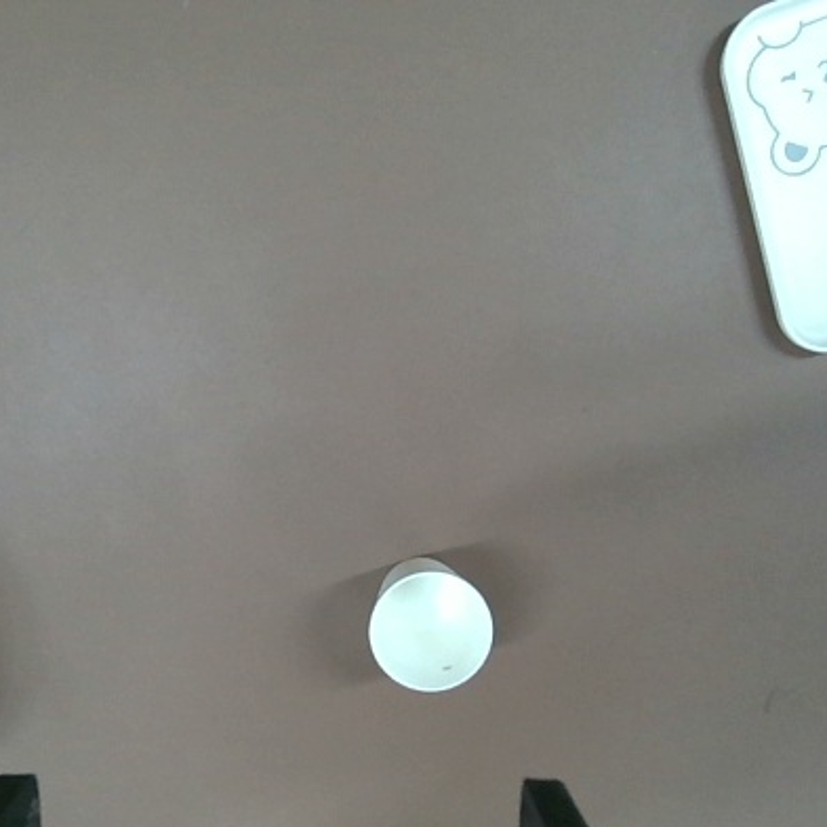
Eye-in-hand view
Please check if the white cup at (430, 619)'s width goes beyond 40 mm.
Yes.
